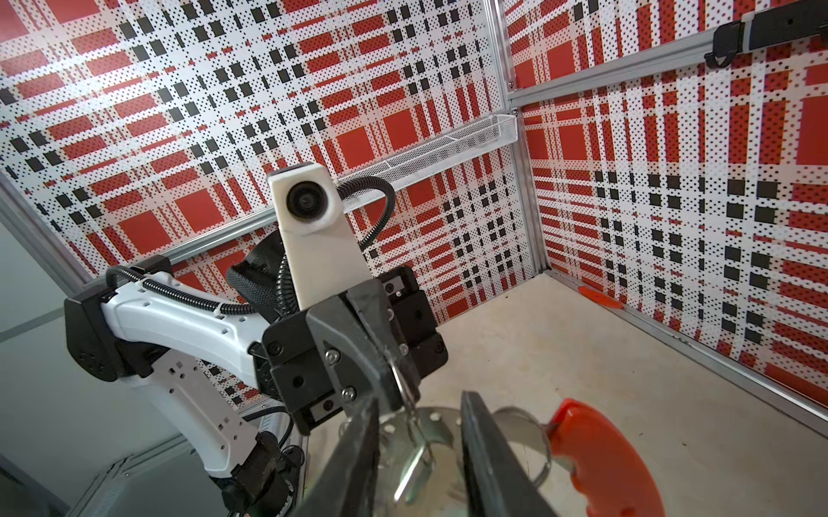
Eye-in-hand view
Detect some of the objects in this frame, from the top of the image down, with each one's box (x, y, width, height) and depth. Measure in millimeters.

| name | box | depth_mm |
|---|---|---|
| white mesh tray | [340, 114, 178, 98] | 687 |
| orange plastic object | [578, 286, 45, 23] | 703 |

